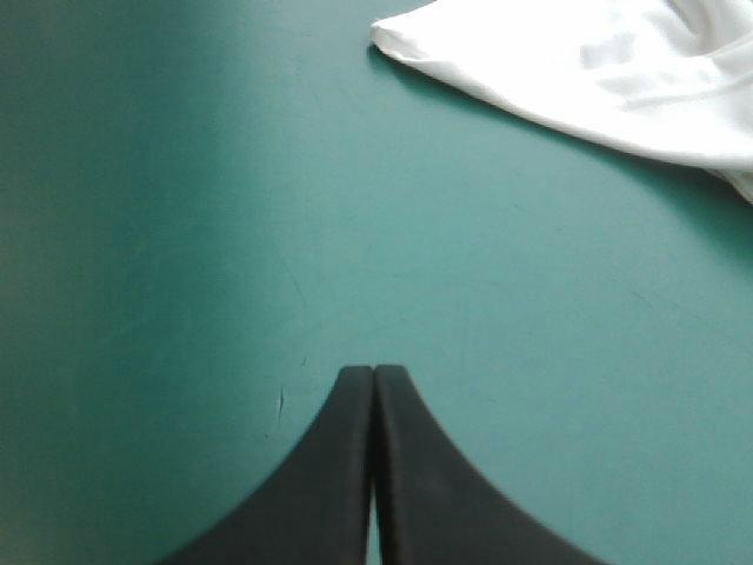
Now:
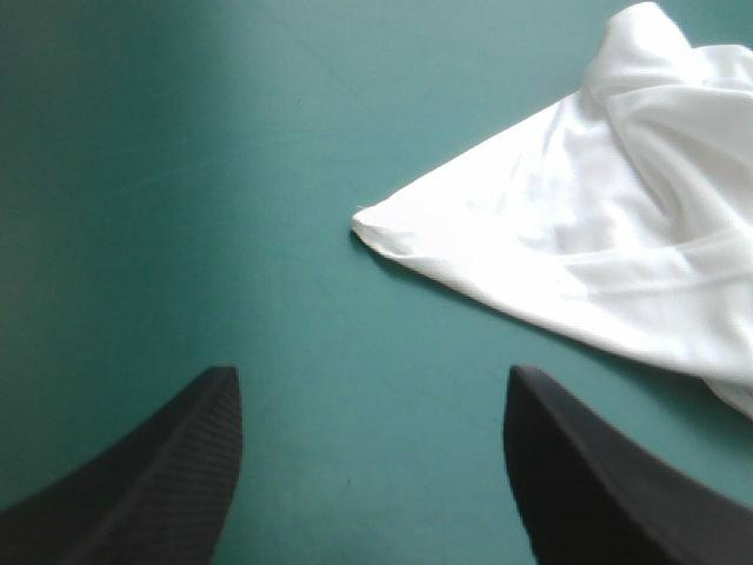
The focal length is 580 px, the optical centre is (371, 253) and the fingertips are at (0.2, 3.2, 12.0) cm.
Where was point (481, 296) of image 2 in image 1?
[498, 100]
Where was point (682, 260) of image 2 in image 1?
[711, 65]
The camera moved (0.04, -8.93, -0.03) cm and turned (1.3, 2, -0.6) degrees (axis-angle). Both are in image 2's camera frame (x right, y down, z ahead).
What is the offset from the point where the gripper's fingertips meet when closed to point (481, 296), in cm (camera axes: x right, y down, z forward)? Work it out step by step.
Same point in image 1: (498, 100)
Lens distortion: small
With the camera's turn undone = (498, 100) rotated by (-1.3, -2, 0.6) degrees = (478, 116)
Disparity in y = 116 − 296 = -180 px
Pixels from centre = 116 − 253 = -137 px
Depth = (focal length × move down − pixels from centre × move ahead) / disparity = (580 × (-8.93) − (-137) × (-0.03)) / (-180) = (-5179.4 − 4.11) / (-180) = -5183.51 / (-180) = 28.8 cm
Right of the camera = (x − centre x) × depth / focal length = (481 − 371) × 28.8 / 580 = 5.5 cm
Down from the camera = (y − centre y) × depth / focal length = (296 − 253) × 28.8 / 580 = 2.1 cm
From the fingertips = (right, down, depth) − fingertips = (5.5, 2.1, 28.8) − (0.2, 3.2, 12.0) = (5.3, -1.1, 16.8) cm
Would closing now pinch that exact spot? no
